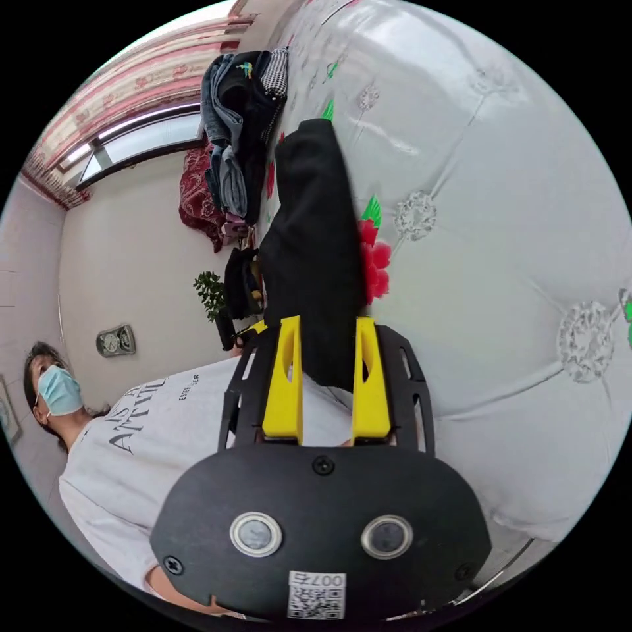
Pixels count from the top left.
From where this photo was taken, how far away is point [245, 264]? [centimetres] -> 97.2 centimeters, roughly.
Please report the distance between the lens and point [399, 204]. [centimetres] -> Somewhere near 11.6 centimeters.
Checking: how far is point [383, 166] from my camera right now? [centimetres] -> About 11.7 centimeters.
